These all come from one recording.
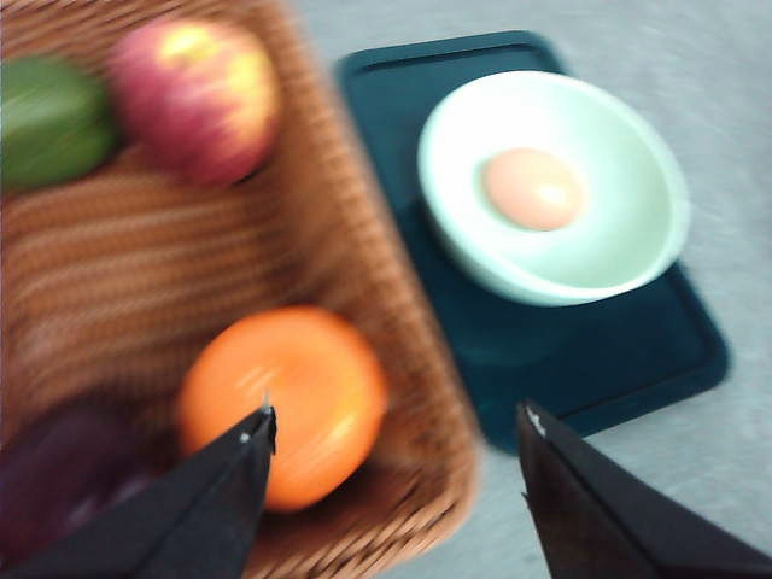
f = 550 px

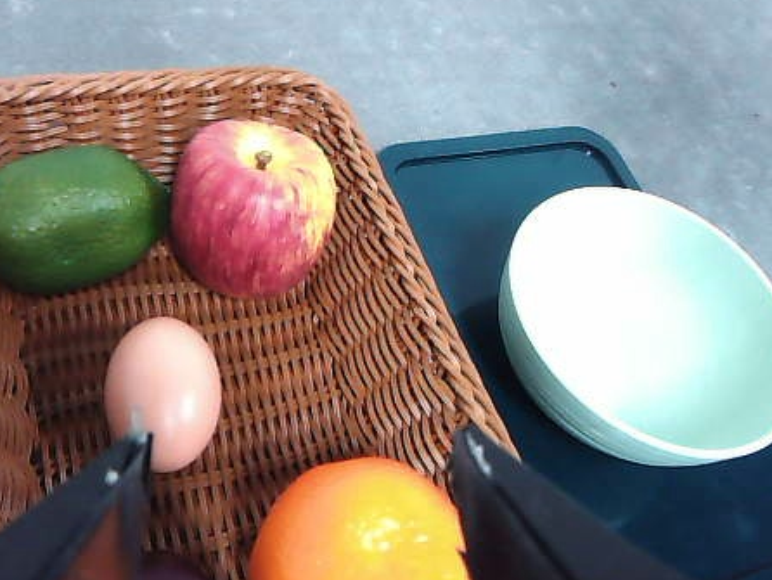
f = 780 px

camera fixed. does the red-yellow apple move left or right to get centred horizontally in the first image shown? Right.
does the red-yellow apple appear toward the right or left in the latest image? Left.
